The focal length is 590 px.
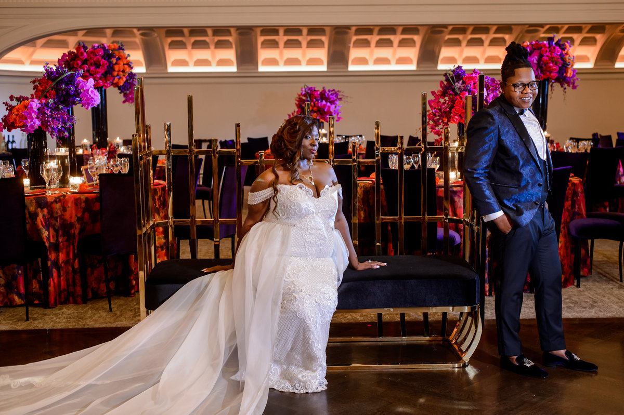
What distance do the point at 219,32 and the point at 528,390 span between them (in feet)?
32.5

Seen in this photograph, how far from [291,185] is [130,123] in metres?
10.5

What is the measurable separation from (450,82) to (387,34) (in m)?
6.91

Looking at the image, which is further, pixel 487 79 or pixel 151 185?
pixel 487 79

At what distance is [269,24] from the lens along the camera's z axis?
31.9 ft

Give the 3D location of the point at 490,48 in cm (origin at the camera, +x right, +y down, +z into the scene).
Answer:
(377, -336, 1249)

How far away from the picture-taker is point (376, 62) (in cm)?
1264

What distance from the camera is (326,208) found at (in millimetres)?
3373

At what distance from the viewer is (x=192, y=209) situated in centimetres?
389

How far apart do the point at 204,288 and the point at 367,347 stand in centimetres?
118

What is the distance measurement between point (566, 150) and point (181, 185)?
5.46 meters

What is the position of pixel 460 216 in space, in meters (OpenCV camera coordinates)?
(1.22, 0.08, 4.87)

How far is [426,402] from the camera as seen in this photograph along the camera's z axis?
302cm

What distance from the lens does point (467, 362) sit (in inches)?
138

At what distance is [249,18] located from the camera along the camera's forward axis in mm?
9719

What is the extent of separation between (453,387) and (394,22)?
7.72 m

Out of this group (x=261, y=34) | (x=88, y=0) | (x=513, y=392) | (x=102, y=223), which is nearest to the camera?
(x=513, y=392)

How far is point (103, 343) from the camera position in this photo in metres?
3.57

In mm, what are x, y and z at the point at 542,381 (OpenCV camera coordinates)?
(1266, 956, 3252)

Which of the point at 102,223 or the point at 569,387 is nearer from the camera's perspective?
the point at 569,387

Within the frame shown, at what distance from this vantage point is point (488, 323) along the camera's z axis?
14.1 feet

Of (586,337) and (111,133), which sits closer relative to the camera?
(586,337)

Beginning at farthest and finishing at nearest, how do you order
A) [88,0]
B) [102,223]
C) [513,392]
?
[88,0] → [102,223] → [513,392]
